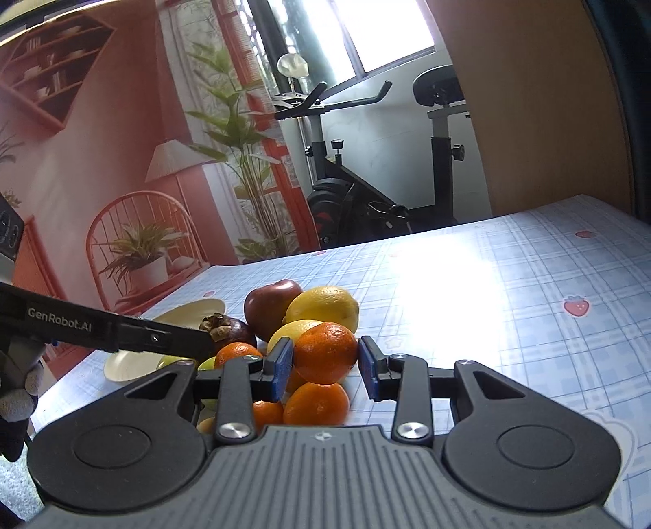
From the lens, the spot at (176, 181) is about 37 inches away.
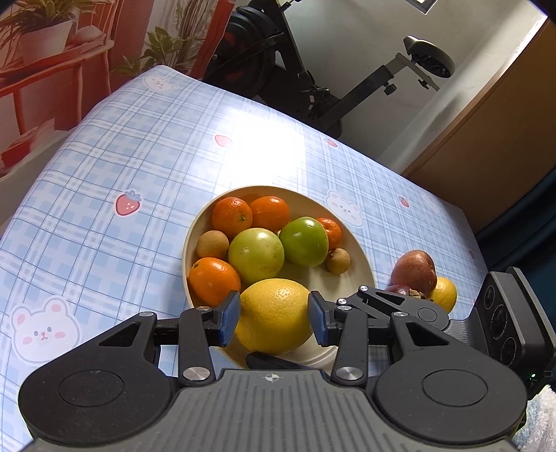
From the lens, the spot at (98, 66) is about 17 inches away.
